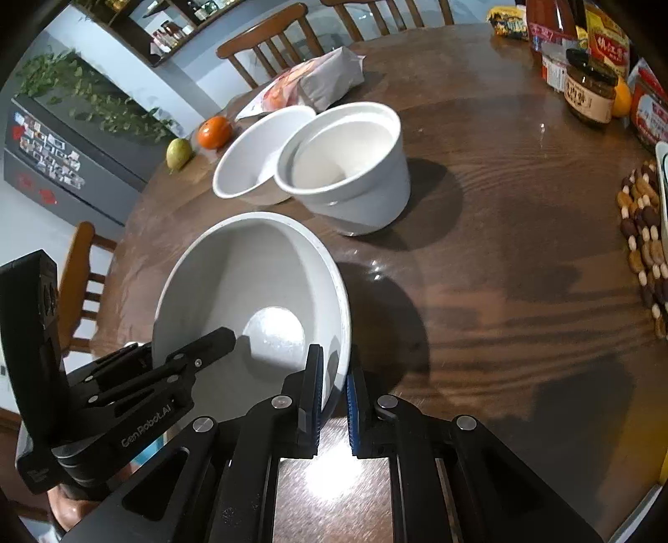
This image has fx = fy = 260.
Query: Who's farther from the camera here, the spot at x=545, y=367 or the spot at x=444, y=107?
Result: the spot at x=444, y=107
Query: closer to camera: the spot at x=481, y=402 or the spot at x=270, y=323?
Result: the spot at x=481, y=402
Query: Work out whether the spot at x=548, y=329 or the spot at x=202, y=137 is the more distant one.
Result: the spot at x=202, y=137
